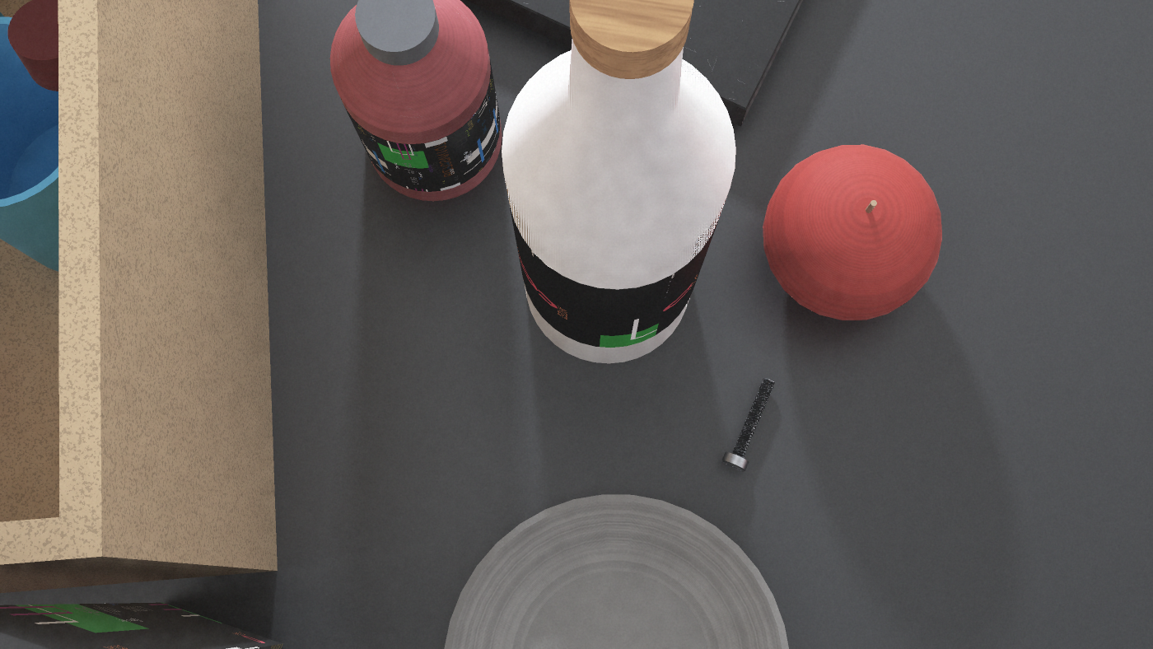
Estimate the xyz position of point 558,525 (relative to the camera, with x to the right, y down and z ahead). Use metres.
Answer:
(-0.008, 0.086, 0.573)

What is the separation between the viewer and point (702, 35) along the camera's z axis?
61.5 cm

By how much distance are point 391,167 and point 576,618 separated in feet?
0.697

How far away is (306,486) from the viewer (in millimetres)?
597

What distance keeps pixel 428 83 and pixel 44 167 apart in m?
0.216

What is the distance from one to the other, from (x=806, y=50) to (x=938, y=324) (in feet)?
0.475

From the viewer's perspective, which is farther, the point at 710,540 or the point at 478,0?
the point at 478,0

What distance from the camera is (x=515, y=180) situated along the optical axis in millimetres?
424

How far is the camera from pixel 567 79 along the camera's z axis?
0.385 m

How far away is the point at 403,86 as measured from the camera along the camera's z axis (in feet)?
1.695

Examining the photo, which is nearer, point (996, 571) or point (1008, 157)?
point (996, 571)

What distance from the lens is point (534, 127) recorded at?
40.7cm

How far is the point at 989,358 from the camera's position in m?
0.607

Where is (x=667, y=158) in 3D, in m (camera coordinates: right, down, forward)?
(0.027, -0.049, 0.391)

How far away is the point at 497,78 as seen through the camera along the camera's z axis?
2.084 ft

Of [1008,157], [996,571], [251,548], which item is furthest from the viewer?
[1008,157]

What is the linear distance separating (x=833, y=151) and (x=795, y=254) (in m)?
0.049

